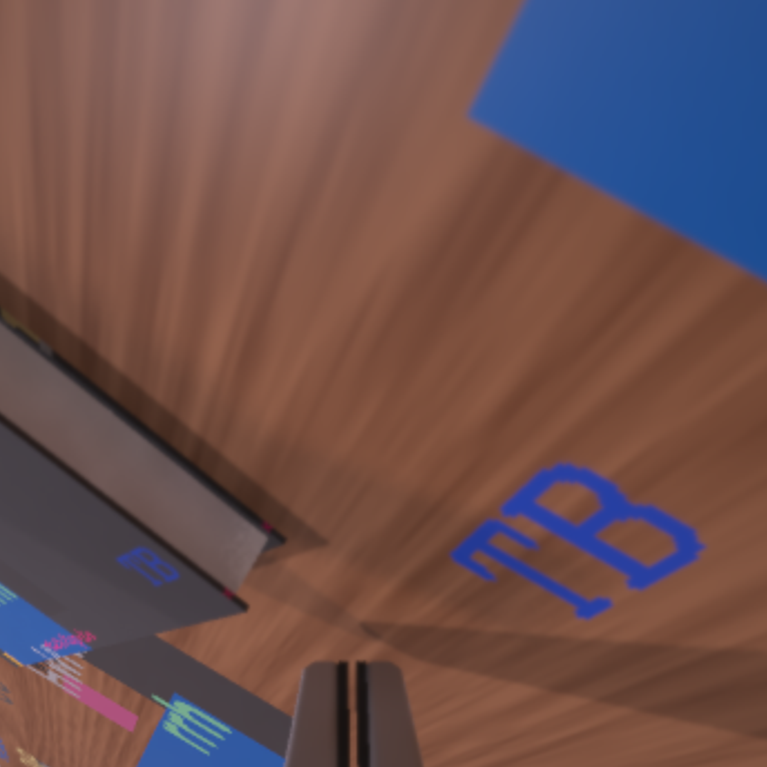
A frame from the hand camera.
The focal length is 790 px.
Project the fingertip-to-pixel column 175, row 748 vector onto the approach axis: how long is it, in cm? 7.5 centimetres
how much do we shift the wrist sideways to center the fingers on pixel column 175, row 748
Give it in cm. 5.3 centimetres left
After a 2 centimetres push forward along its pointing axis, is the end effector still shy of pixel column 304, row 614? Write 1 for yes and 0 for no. 0
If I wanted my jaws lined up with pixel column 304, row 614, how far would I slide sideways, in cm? 0.7 centimetres left
